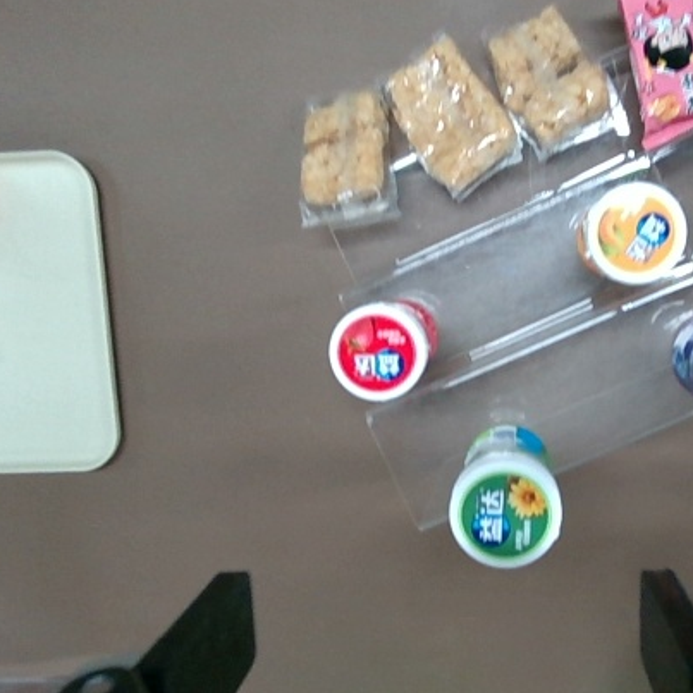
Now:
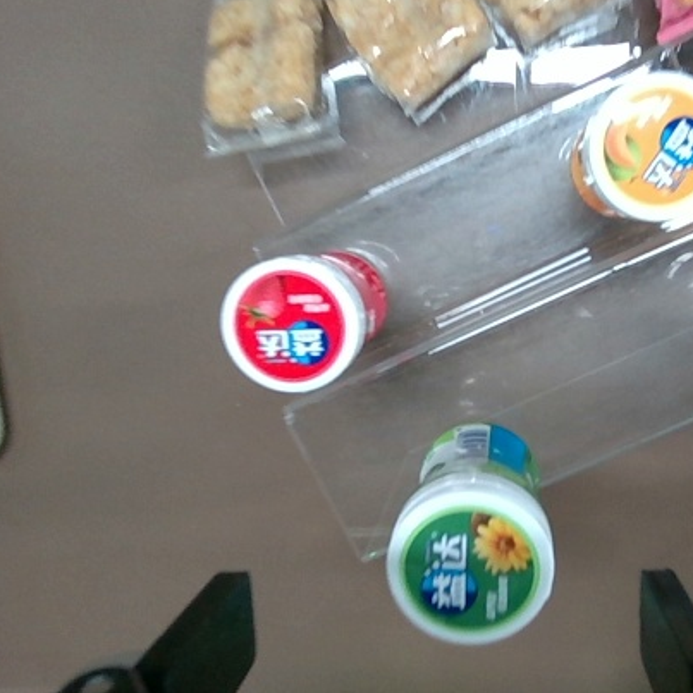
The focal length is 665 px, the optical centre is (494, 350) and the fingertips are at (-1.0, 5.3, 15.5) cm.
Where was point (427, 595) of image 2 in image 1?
[476, 532]
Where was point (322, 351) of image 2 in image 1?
[399, 371]
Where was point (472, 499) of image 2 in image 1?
[507, 466]
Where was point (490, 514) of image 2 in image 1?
[519, 476]
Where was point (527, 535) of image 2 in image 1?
[543, 492]
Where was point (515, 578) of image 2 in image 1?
[535, 521]
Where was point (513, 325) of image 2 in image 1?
[533, 355]
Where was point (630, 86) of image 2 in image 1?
[617, 189]
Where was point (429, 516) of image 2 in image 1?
[478, 478]
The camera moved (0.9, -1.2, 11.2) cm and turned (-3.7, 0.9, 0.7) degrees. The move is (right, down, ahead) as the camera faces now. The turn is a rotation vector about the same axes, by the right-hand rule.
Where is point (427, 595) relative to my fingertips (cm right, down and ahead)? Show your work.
Same point in image 1: (476, 532)
Lens distortion: small
Corrected for the turn = (476, 532) rotated by (3.7, -0.9, -0.7) degrees = (468, 487)
Disparity in y = 487 − 595 = -108 px
Pixels from centre = 487 − 350 = 137 px
Depth = (focal length × move down − pixels from centre × move ahead) / disparity = (665 × (-1.2) − 137 × 11.2) / (-108) = (-798 − 1534.4) / (-108) = -2332.4 / (-108) = 21.6 cm
Right of the camera = (x − centre x) × depth / focal length = (427 − 494) × 21.6 / 665 = -2.2 cm
Down from the camera = (y − centre y) × depth / focal length = (595 − 350) × 21.6 / 665 = 8.0 cm
Offset = (right, down, depth) − fingertips = (-2.2, 8.0, 21.6) − (-1.0, 5.3, 15.5) = (-1.2, 2.7, 6.1) cm
Is that point where the fingertips would close? no
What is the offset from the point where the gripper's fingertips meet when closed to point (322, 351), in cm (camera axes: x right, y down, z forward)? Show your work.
Same point in image 1: (399, 371)
Lens distortion: small
Corrected for the turn = (399, 371) rotated by (3.7, -0.9, -0.7) degrees = (388, 329)
Disparity in x = 388 − 322 = 66 px
Pixels from centre = 388 − 494 = -106 px
Depth = (focal length × move right − pixels from centre × move ahead) / disparity = (665 × 0.9 − (-106) × 11.2) / 66 = (598.5 − (-1187.2)) / 66 = 1785.7 / 66 = 27.1 cm
Right of the camera = (x − centre x) × depth / focal length = (322 − 494) × 27.1 / 665 = -7.0 cm
Down from the camera = (y − centre y) × depth / focal length = (351 − 350) × 27.1 / 665 = 0.0 cm
Offset = (right, down, depth) − fingertips = (-7.0, 0.0, 27.1) − (-1.0, 5.3, 15.5) = (-6.0, -5.3, 11.6) cm
Is that point where the fingertips would close? no
